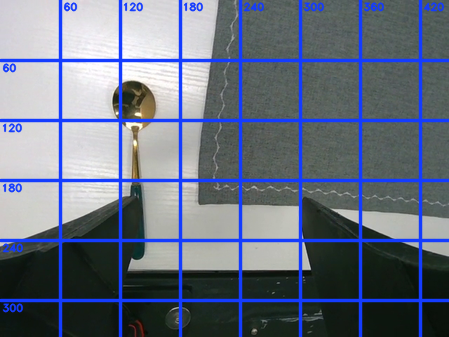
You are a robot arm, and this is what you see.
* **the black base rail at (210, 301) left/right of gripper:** left
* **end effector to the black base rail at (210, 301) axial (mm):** 6
